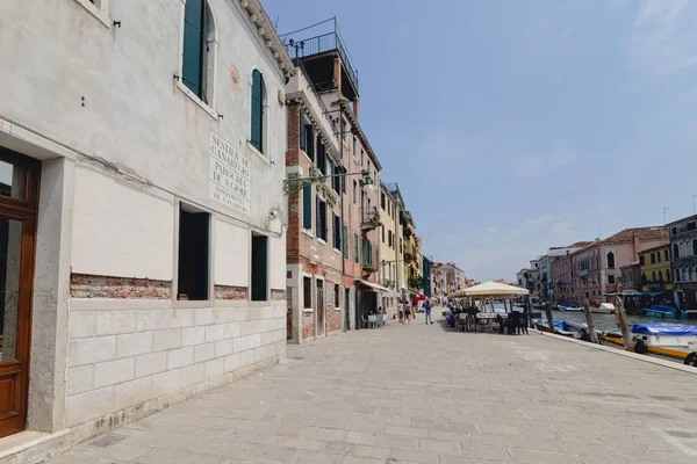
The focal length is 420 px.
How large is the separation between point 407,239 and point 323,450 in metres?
42.3

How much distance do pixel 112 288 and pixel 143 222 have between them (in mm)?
898

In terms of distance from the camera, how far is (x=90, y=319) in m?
4.27

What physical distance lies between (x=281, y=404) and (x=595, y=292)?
7793cm

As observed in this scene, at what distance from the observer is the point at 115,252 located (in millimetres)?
4664

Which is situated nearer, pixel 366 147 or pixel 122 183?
pixel 122 183

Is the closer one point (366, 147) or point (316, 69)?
point (316, 69)

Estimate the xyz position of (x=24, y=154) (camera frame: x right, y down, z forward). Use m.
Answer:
(-3.03, -0.72, 3.95)

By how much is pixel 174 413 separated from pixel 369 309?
2051 cm

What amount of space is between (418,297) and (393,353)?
1027 inches

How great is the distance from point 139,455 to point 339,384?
375 centimetres

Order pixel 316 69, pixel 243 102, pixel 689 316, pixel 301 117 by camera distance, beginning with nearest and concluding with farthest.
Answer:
pixel 243 102
pixel 301 117
pixel 316 69
pixel 689 316

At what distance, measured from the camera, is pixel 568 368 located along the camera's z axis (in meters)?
9.19

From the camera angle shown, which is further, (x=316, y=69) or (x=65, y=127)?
(x=316, y=69)

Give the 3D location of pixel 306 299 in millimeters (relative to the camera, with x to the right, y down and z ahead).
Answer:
(-1434, 2299, 14250)

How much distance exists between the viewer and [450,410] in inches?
221

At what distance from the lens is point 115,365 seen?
457cm

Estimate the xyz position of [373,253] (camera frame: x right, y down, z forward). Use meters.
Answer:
(1.62, 1.39, 27.28)

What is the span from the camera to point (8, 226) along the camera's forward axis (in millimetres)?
3865

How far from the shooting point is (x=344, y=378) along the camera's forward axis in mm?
7664

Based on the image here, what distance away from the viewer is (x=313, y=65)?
2105 centimetres

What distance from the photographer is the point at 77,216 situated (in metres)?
4.17

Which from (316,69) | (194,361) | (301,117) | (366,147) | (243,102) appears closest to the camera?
(194,361)
